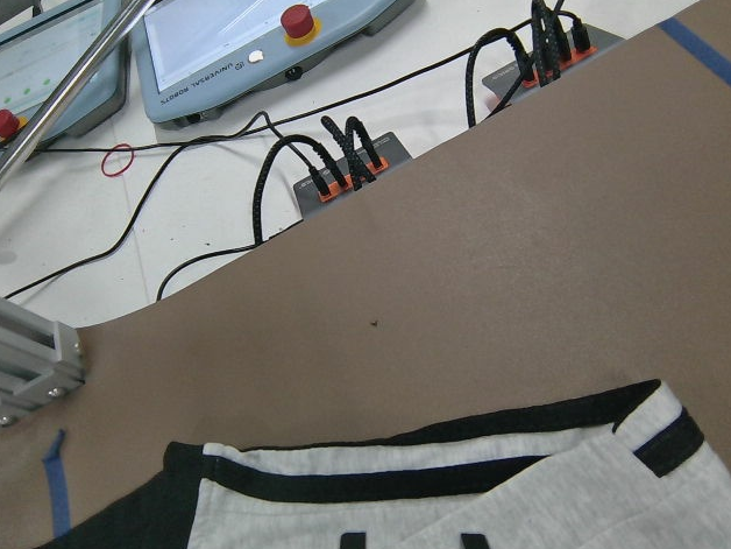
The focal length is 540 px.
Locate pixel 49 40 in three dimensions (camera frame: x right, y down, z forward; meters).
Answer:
(-0.390, -0.289, 0.662)

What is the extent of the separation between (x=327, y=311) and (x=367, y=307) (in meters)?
0.022

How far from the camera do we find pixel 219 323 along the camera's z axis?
29.6cm

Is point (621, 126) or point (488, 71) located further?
point (488, 71)

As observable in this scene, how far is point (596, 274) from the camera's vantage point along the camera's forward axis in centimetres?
24.6

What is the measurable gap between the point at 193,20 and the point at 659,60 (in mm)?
476

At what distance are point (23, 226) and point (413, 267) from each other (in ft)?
1.579

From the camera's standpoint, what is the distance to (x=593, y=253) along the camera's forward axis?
0.251 meters

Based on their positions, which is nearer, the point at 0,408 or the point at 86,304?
the point at 0,408

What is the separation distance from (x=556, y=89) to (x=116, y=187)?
43.6 cm

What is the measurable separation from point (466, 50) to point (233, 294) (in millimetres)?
298

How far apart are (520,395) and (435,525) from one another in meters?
0.064

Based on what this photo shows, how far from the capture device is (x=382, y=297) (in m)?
0.273

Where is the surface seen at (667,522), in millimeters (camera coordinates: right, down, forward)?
(106, 87, 187)

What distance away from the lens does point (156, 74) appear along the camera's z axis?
558 mm

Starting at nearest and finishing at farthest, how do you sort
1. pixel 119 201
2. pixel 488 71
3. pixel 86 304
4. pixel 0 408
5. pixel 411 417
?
pixel 411 417
pixel 0 408
pixel 488 71
pixel 86 304
pixel 119 201

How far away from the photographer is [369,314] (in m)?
0.271

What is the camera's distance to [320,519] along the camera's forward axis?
0.754ft

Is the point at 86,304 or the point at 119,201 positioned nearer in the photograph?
the point at 86,304

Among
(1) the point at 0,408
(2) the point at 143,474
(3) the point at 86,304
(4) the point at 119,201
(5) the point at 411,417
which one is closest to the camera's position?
(5) the point at 411,417

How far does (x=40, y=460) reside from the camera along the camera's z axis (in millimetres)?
290

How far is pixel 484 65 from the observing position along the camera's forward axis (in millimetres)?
451

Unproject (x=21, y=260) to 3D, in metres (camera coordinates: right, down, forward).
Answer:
(-0.345, -0.014, 0.540)
